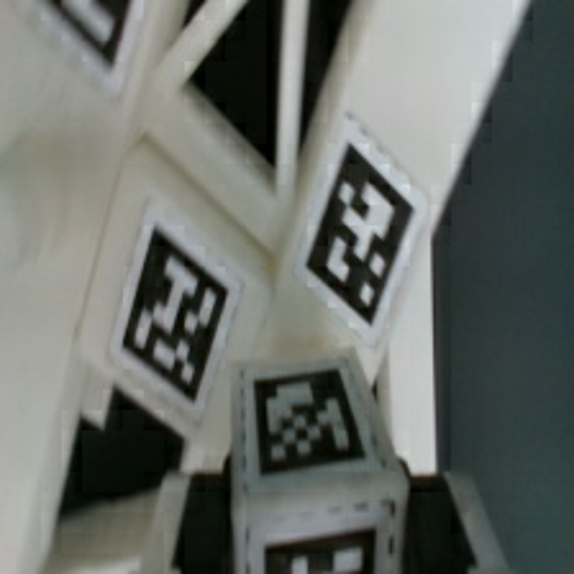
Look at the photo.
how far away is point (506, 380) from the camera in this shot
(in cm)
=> 20.8 cm
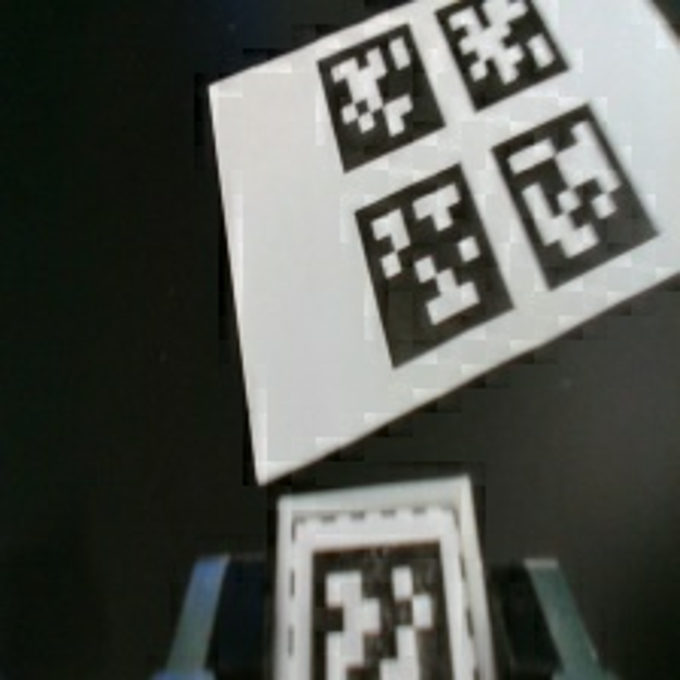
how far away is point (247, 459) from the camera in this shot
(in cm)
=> 17.6 cm
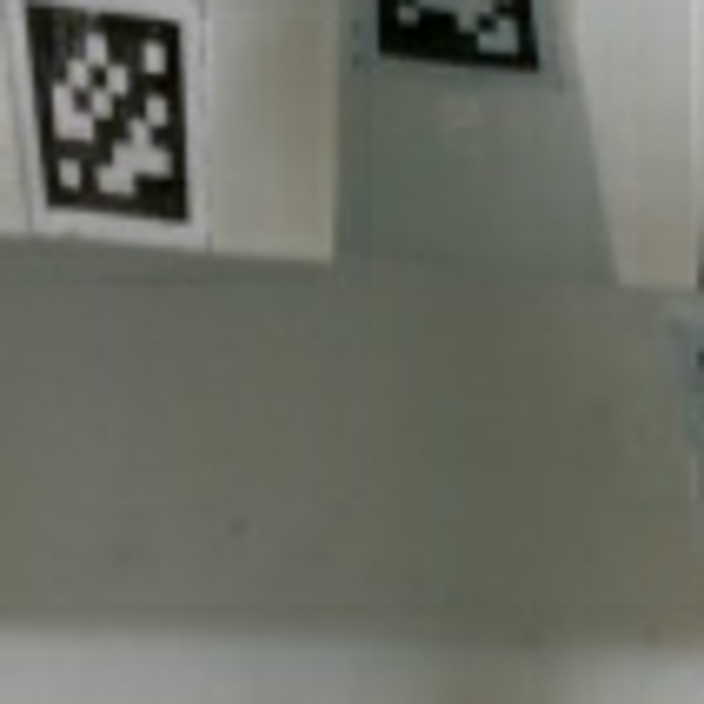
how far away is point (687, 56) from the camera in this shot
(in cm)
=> 14.8 cm
